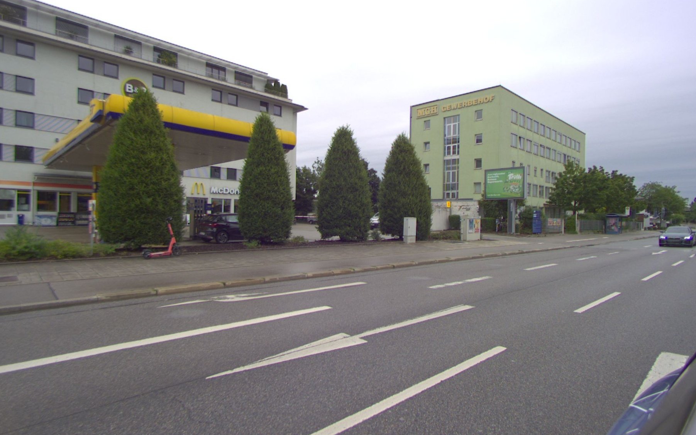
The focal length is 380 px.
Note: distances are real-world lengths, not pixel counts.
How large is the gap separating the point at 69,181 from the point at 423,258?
32.4m

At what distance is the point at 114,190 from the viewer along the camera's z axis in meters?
11.9

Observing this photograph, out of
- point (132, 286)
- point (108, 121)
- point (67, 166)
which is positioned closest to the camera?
point (132, 286)

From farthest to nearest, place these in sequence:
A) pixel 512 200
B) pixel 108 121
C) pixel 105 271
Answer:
pixel 512 200 > pixel 108 121 > pixel 105 271

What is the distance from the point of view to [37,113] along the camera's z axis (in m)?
30.6

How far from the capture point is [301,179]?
5841 cm

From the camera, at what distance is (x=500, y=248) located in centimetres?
2091

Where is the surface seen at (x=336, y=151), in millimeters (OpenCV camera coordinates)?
(-614, -3230, 19568)

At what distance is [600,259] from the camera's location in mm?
16083

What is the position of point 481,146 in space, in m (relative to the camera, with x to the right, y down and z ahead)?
(18.64, -9.58, 54.05)

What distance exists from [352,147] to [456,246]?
7431 millimetres

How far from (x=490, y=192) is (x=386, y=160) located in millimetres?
17107

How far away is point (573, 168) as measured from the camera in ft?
155

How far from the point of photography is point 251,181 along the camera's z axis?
15654 mm

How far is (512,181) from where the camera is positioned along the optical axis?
3517 cm

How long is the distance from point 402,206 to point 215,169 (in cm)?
2854

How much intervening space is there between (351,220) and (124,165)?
1032 centimetres

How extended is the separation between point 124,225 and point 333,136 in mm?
11075

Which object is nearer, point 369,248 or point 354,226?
point 369,248

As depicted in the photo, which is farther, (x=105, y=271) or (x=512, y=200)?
(x=512, y=200)

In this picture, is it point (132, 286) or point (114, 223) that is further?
point (114, 223)

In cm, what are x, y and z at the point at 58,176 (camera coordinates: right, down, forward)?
(-2437, -330, 3145)

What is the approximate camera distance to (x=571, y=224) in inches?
1792
